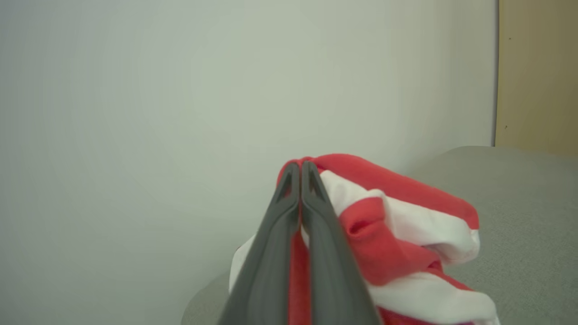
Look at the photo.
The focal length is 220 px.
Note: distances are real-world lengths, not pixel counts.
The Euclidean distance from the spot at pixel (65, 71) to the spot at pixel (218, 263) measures 0.59 m.
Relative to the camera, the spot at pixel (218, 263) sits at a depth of 0.67 m.
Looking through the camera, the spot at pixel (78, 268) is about 0.53 m away.
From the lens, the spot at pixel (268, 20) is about 0.56 m away.
